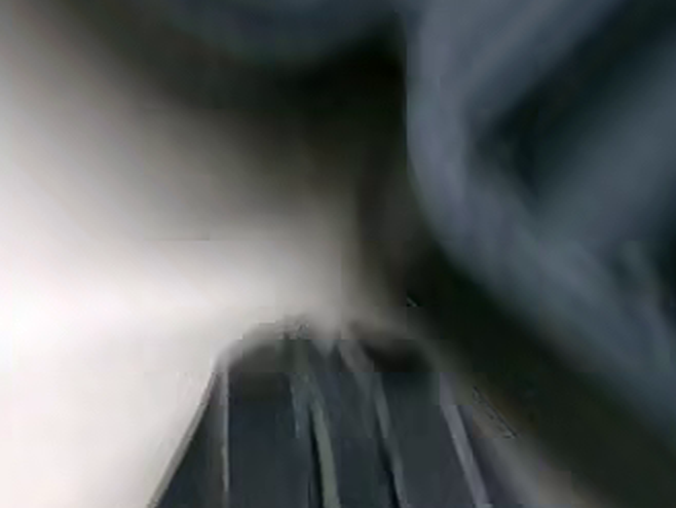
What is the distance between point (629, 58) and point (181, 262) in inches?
2.77

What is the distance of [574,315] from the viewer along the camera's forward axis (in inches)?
3.46

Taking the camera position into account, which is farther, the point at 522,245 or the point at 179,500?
the point at 522,245

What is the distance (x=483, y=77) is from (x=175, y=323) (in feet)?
0.165

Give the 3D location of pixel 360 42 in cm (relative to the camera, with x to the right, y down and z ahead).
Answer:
(0.3, -2.7, 10.8)

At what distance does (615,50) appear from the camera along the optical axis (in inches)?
4.85

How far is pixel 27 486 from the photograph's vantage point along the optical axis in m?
0.093

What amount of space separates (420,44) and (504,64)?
11mm

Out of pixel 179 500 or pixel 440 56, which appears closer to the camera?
pixel 179 500

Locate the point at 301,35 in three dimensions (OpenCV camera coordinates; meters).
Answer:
(-0.005, -0.027, 0.105)

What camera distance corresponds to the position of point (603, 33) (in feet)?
0.402

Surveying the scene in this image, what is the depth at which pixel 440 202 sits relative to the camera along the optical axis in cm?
9.3

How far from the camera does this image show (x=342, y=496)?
0.199 feet

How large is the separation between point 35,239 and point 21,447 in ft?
0.097

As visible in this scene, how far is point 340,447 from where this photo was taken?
6.5cm

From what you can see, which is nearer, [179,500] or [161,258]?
[179,500]

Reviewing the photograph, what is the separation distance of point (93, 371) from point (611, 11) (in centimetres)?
9.0

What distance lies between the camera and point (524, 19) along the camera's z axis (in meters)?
0.111

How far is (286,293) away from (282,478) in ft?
0.163

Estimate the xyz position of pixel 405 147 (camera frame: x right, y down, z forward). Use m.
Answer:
(0.008, -0.012, 0.098)

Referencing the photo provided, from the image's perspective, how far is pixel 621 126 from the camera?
0.115 m
